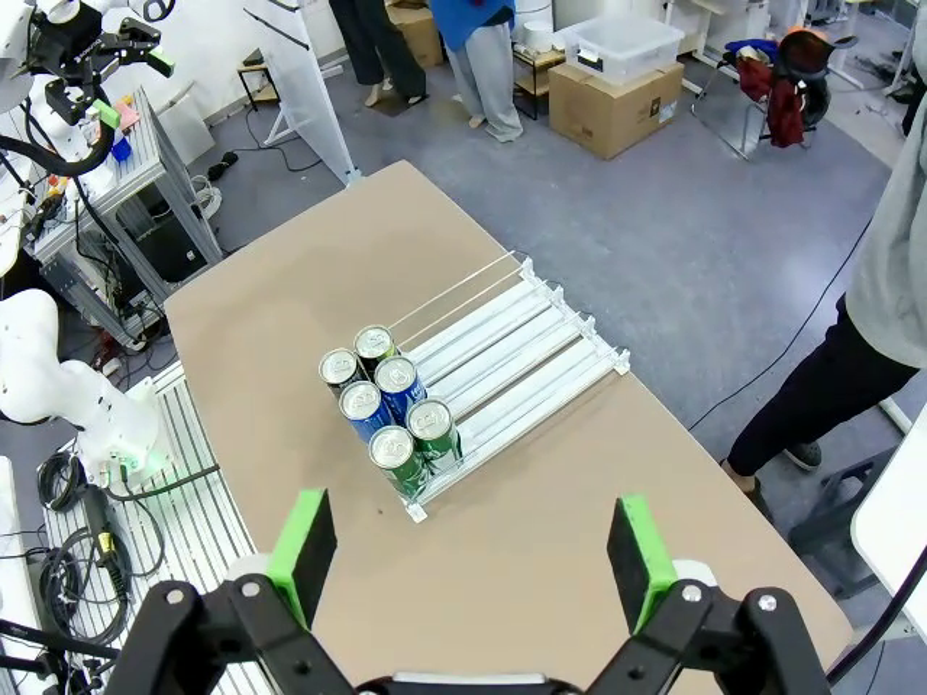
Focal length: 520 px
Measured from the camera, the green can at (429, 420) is 59 cm away.
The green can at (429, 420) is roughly 5 cm across.
